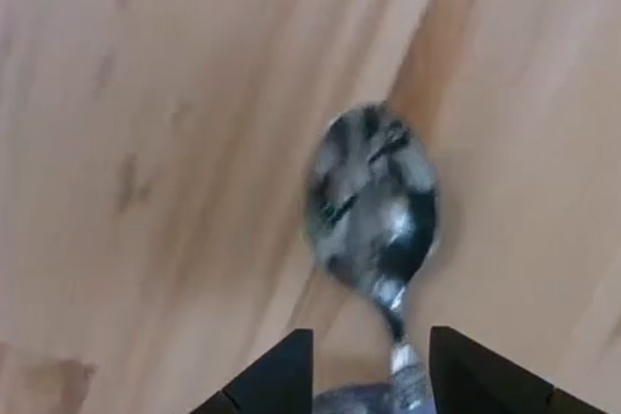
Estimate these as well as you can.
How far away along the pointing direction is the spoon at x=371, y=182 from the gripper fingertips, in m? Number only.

0.022

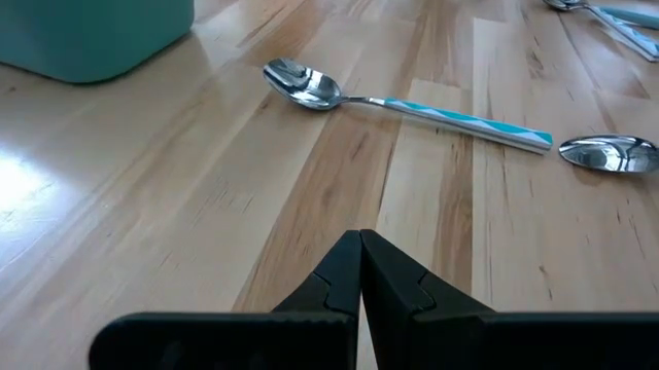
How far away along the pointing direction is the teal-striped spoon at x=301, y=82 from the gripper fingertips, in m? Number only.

0.121

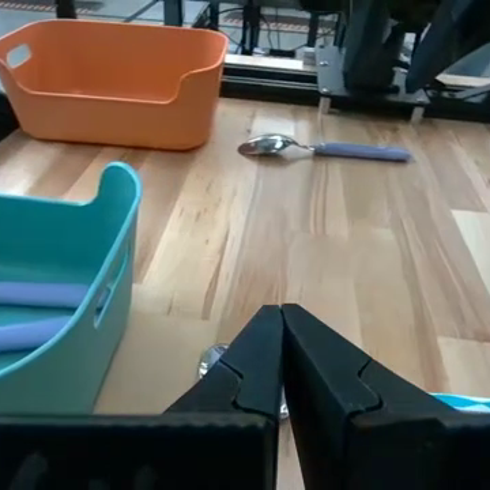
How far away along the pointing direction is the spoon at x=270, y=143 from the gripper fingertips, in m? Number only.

0.338

